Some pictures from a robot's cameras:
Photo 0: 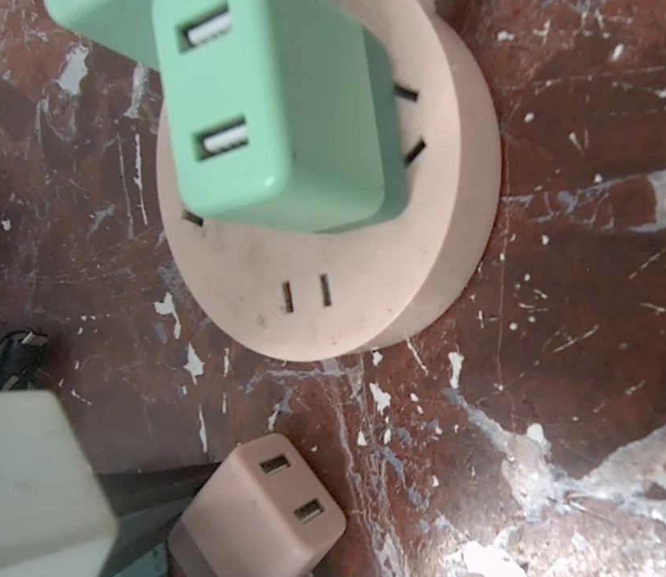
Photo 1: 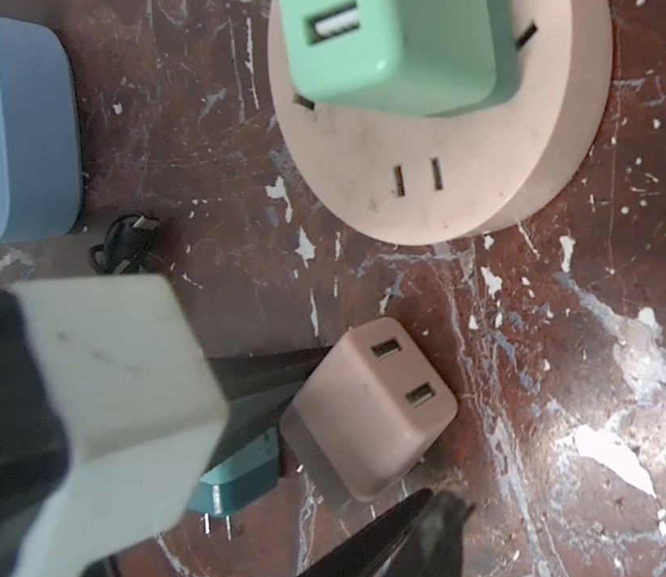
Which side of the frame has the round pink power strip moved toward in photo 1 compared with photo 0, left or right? Right
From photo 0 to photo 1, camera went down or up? Down
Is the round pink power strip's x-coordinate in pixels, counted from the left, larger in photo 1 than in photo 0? Yes
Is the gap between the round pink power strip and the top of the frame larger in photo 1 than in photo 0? No
